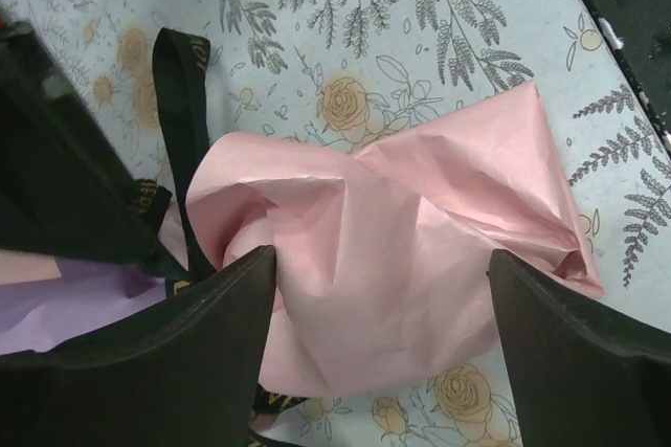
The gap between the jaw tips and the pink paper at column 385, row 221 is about 0.8 in.
